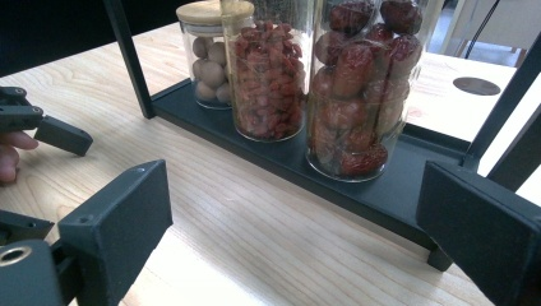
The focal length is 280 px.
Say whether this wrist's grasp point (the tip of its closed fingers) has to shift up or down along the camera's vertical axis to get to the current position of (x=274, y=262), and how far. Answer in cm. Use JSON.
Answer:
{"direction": "down", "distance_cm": 6.0}

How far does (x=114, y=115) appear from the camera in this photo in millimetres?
304

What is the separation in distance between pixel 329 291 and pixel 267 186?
0.09 m

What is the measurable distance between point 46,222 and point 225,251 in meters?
0.11

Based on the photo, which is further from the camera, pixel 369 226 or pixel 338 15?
pixel 369 226

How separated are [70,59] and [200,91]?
0.31 m

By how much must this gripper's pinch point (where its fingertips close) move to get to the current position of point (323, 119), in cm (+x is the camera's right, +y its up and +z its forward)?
(2.6, 2.8, 6.9)

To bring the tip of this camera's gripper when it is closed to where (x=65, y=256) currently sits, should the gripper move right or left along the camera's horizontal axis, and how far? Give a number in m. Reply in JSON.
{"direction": "left", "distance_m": 0.054}

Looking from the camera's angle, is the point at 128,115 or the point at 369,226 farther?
the point at 128,115

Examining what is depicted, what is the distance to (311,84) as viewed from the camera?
18.1 centimetres

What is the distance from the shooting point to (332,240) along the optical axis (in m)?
0.18

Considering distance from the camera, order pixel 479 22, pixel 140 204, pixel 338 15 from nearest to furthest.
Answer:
1. pixel 140 204
2. pixel 338 15
3. pixel 479 22

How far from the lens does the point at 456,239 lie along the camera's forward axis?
0.08m

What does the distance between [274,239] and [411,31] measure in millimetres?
143

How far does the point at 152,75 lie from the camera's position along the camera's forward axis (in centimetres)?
38.3

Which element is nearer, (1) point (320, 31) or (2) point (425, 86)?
(1) point (320, 31)

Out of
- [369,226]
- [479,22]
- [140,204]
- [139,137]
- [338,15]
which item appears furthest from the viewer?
[479,22]

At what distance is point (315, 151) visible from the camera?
199 mm

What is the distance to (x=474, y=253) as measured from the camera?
0.243 feet

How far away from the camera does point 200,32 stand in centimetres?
23.3

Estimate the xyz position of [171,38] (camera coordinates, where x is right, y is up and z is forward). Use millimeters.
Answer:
(-181, 209, 507)

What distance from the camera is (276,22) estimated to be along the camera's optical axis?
0.595ft

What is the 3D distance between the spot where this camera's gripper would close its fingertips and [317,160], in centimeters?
9.1

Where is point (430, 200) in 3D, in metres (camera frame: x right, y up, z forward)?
(0.052, -0.016, 0.089)

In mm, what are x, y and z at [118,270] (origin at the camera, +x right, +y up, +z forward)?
(-36, -28, 66)

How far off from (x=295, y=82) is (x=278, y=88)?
1.4cm

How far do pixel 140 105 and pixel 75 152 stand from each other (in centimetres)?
7.6
